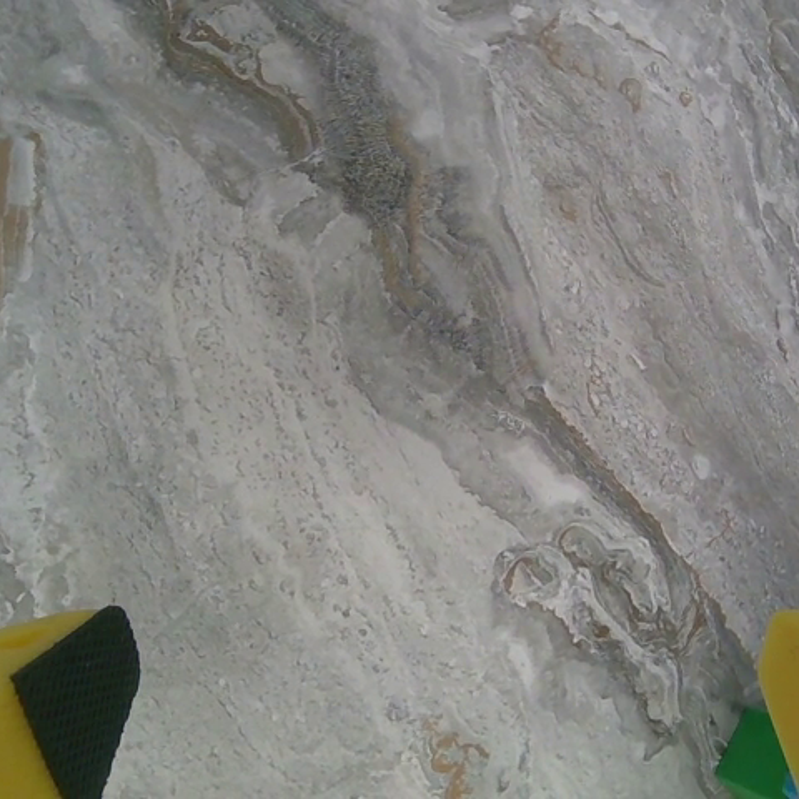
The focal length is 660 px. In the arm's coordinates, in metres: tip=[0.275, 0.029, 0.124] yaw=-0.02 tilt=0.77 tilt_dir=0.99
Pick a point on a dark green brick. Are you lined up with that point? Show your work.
Dark green brick: at (754, 758)
Where the gripper would land if it went straight down: (267, 584)
Error right in the image ≈ 0.191 m
Error up in the image ≈ -0.073 m
Image right, in the arm's axes = (cos(yaw), sin(yaw)) = (cos(-0.02), sin(-0.02)) = (1.000, -0.020)
Image up, in the arm's axes = (-sin(yaw), cos(yaw)) = (0.020, 1.000)
Move = error right × image right + error up × image up = 0.191 × (1.000, -0.020) + (-0.073) × (0.020, 1.000) = (0.190, -0.077) m
Goal = tip + move = (0.275, 0.029) + (0.190, -0.077) = (0.465, -0.048) m
Length of the move = √(0.190² + (-0.077)²) = 0.205 m
Lined up (within 0.02 m)? 0.205 ≥ 0.02, so no
